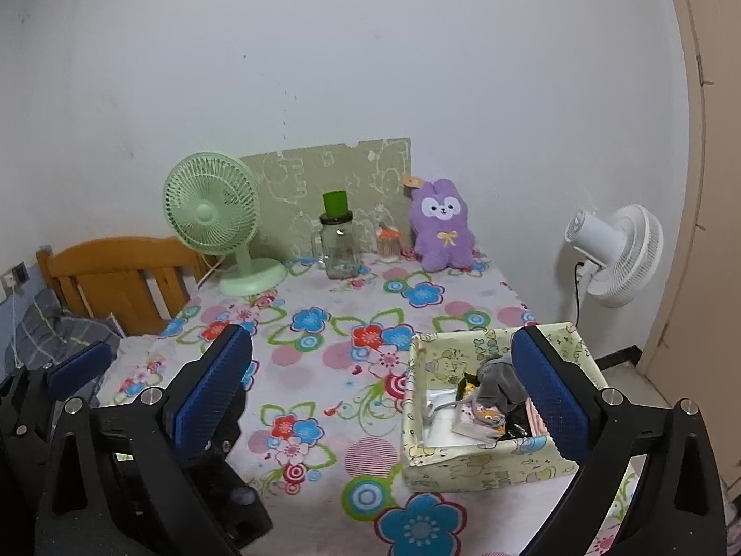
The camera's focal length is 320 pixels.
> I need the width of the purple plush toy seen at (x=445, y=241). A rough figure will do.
About 122 mm
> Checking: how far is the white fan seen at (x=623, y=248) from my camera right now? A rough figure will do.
About 650 mm
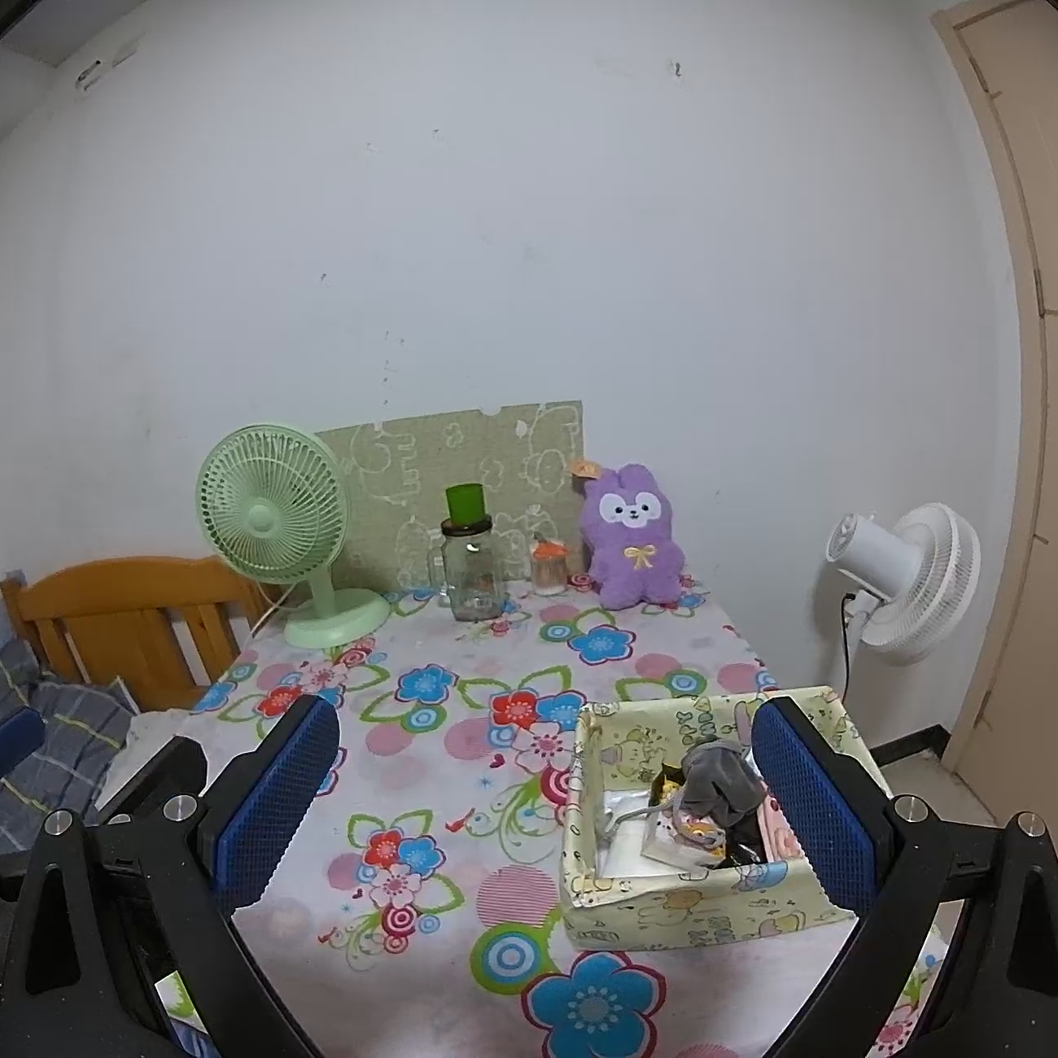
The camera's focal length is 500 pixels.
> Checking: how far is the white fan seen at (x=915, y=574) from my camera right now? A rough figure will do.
About 659 mm
